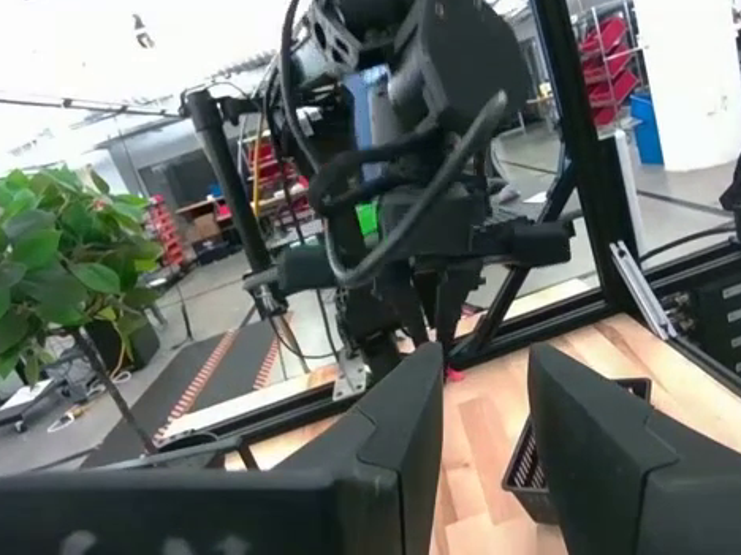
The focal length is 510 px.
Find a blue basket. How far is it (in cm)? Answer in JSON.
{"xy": [648, 138], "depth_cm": 477.1}
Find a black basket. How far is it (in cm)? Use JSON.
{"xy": [524, 484], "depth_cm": 46.0}
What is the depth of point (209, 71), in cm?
467.2
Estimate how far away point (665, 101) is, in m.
4.192
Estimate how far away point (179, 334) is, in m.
4.734
